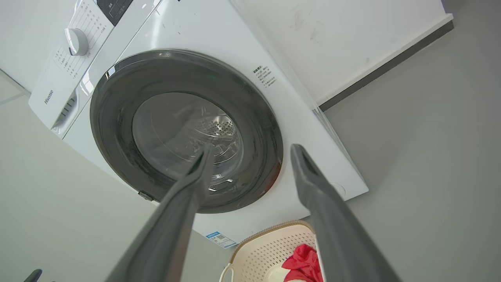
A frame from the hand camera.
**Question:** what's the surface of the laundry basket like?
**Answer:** It's cream coloured and covered in small round holes.

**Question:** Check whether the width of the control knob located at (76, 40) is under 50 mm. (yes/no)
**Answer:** yes

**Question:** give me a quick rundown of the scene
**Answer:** A white front-loading washing machine with a dark-rimmed round door appears tilted in the frame, next to a pale wall. A cream basket with something red in it sits by the machine at the bottom of the image. Two grey gripper fingers reach in from the bottom edge.

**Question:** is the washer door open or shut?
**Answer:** The washer door is shut.

